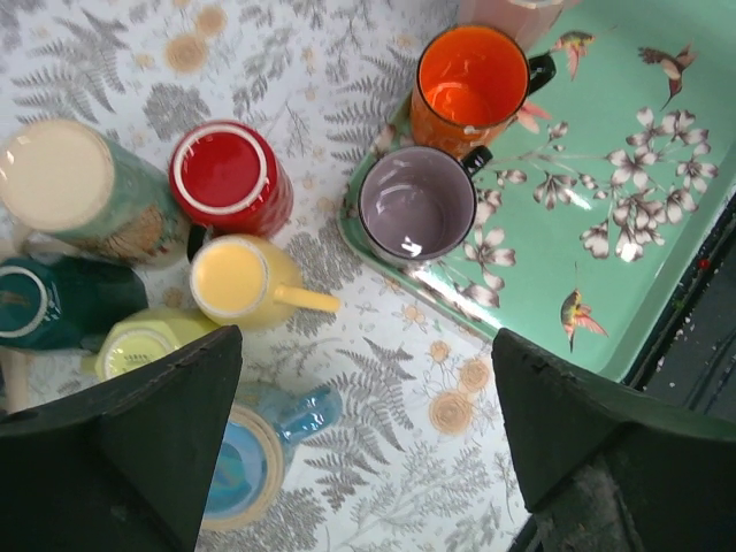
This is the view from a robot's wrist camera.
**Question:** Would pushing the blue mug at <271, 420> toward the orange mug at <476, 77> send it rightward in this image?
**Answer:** yes

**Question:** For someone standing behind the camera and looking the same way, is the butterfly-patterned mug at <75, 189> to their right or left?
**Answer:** left

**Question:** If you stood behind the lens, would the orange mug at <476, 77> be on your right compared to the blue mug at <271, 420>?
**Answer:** yes

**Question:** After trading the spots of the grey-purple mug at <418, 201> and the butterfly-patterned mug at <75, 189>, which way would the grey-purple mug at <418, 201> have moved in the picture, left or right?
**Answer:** left

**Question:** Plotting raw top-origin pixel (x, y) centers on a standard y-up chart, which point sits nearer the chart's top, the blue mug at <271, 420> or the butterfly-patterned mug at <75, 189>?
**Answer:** the blue mug

